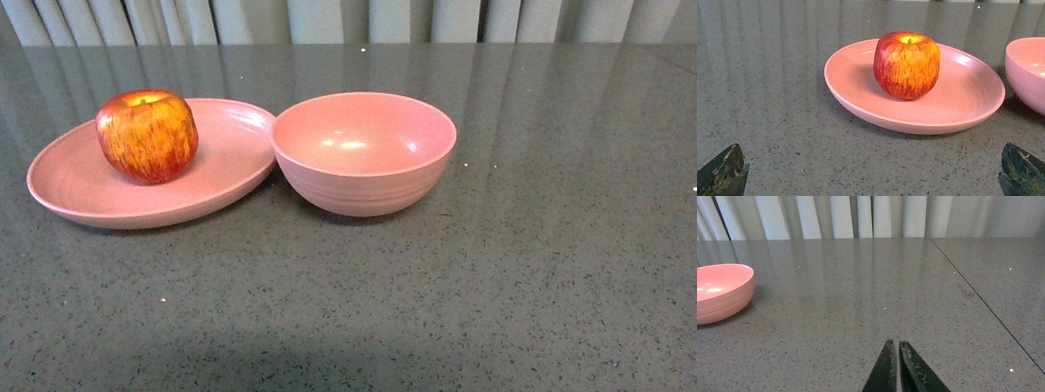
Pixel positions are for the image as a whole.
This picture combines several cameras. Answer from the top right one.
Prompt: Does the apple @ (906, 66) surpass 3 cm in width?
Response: yes

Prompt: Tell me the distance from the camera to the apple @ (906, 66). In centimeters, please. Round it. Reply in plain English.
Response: The camera is 30 cm from the apple @ (906, 66).

